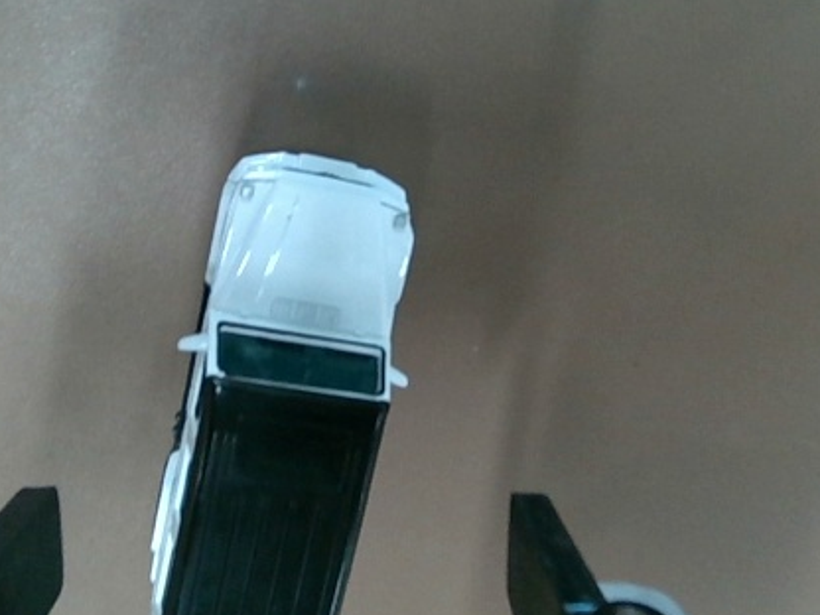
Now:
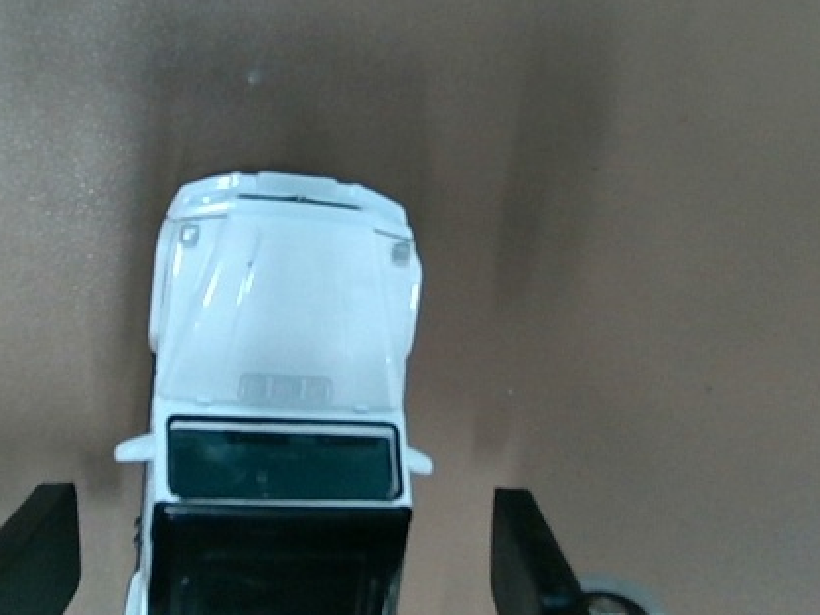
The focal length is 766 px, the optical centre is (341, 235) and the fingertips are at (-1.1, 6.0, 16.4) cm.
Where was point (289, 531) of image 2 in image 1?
[301, 409]
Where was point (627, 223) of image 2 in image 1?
[582, 226]
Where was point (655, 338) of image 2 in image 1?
[600, 319]
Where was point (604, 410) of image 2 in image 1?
[551, 371]
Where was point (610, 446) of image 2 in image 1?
[553, 400]
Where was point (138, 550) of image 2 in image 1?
[180, 430]
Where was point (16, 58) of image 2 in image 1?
[126, 51]
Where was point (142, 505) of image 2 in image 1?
[188, 390]
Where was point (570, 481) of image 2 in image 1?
[517, 424]
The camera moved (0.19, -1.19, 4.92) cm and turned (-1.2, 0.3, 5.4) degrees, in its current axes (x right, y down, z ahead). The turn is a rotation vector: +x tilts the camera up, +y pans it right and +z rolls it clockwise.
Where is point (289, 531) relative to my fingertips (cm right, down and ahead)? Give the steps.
Match in image 1: (301, 409)
Lens distortion: small
Without the rotation = (301, 409) rotated by (1.2, -0.3, -5.4) degrees = (313, 395)
Shift in y = 395 - 531 = -136 px
Pixels from centre = 395 - 235 = 160 px
Depth = (focal length * move down - pixels from centre * move ahead) / shift = (766 * (-1.19) - 160 * 4.92) / (-136) = (-911.54 - 787.2) / (-136) = -1698.74 / (-136) = 12.5 cm
Right of the camera = (x - centre x) * depth / focal length = (289 - 341) * 12.5 / 766 = -0.8 cm
Down from the camera = (y - centre y) * depth / focal length = (531 - 235) * 12.5 / 766 = 4.8 cm
From the fingertips = (right, down, depth) - fingertips = (-0.8, 4.8, 12.5) - (-1.1, 6.0, 16.4) = (0.3, -1.2, -3.9) cm
Between the fingers? maybe
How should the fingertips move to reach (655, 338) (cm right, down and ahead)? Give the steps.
Match in image 1: (600, 319)
Lens distortion: small
Without the rotation = (600, 319) rotated by (1.2, -0.3, -5.4) degrees = (601, 278)
Shift in y = 278 - 338 = -60 px
Pixels from centre = 278 - 235 = 43 px
Depth = (focal length * move down - pixels from centre * move ahead) / shift = (766 * (-1.19) - 43 * 4.92) / (-60) = (-911.54 - 211.56) / (-60) = -1123.1 / (-60) = 18.7 cm
Right of the camera = (x - centre x) * depth / focal length = (655 - 341) * 18.7 / 766 = 7.7 cm
Down from the camera = (y - centre y) * depth / focal length = (338 - 235) * 18.7 / 766 = 2.5 cm
From the fingertips = (right, down, depth) - fingertips = (7.7, 2.5, 18.7) - (-1.1, 6.0, 16.4) = (8.8, -3.5, 2.3) cm
Between the fingers? no
